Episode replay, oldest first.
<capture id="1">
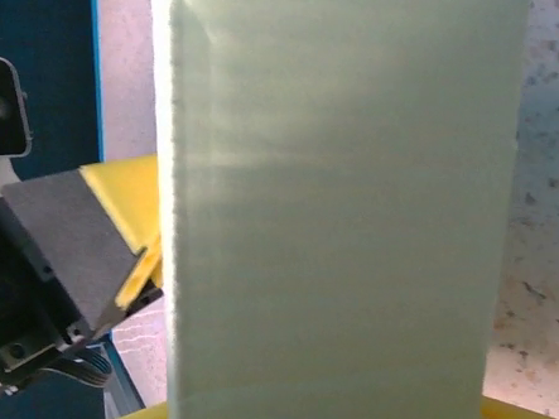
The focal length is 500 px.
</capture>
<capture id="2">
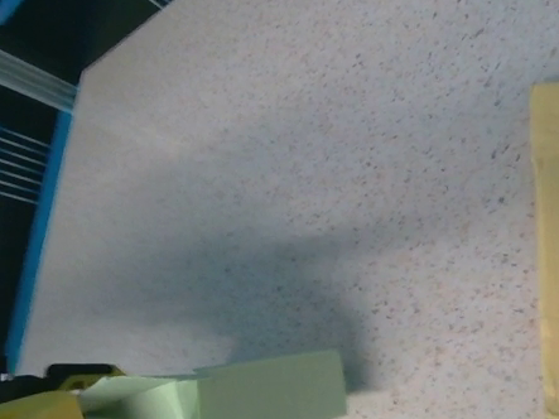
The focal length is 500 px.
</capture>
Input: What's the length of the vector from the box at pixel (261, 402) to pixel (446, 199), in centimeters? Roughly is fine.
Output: It comes to 17cm.
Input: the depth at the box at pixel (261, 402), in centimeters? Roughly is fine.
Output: The depth is 25cm.
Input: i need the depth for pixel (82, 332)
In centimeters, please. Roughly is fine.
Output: I'd say 62cm.
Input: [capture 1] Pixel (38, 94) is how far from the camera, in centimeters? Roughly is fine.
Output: About 64cm.
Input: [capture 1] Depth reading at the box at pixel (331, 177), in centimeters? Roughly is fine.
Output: It's about 6cm away.
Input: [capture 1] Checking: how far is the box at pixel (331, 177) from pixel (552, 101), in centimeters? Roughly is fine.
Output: Roughly 8cm.
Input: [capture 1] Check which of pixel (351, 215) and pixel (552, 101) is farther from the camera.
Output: The farther one is pixel (552, 101).
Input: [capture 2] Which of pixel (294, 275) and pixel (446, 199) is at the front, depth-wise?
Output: Pixel (446, 199) is nearer.
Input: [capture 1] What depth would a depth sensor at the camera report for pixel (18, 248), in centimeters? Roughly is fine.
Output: It's roughly 19cm from the lens.
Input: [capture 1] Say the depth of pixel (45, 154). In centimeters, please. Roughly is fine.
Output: 66cm from the camera.
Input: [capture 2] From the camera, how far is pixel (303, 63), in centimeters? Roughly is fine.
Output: Close to 47cm.
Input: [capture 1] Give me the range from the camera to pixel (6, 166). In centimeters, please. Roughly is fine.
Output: The depth is 22cm.
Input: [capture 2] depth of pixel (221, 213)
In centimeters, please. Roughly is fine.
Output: Maybe 49cm.
